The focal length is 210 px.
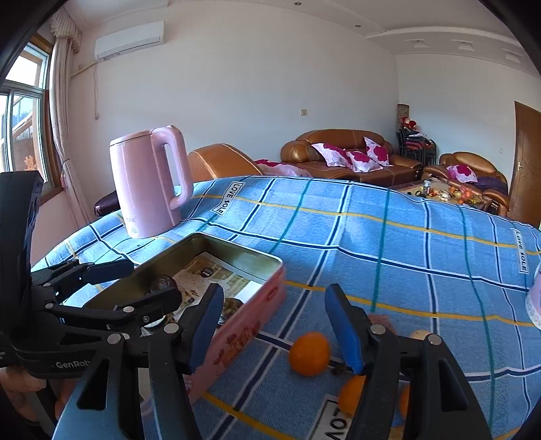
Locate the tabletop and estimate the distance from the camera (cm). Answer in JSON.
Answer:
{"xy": [406, 237], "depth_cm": 27.5}

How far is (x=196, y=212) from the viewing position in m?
0.439

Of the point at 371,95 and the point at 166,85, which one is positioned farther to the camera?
the point at 371,95

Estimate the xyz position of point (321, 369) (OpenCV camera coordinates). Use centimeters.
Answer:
(3.8, 10.6, 13.3)

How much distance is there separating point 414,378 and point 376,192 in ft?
1.117

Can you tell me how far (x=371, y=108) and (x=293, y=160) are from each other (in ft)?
6.717

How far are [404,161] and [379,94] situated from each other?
142.3cm

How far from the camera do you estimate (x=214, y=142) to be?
2095mm

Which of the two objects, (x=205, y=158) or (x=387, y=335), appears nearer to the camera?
(x=387, y=335)

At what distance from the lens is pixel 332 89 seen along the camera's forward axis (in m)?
2.429

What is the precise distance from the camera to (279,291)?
8.13 inches

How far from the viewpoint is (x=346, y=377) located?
0.133 m

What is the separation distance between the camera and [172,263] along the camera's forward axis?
25.8 cm

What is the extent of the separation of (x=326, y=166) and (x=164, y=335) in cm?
219.1

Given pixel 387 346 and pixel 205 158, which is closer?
pixel 387 346

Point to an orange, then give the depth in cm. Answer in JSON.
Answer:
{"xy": [309, 354], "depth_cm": 13.7}

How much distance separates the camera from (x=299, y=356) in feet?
0.454

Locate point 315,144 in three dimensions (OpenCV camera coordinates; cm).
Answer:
(50.3, -104.0, 225.8)

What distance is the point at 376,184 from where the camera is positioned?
212.1 cm
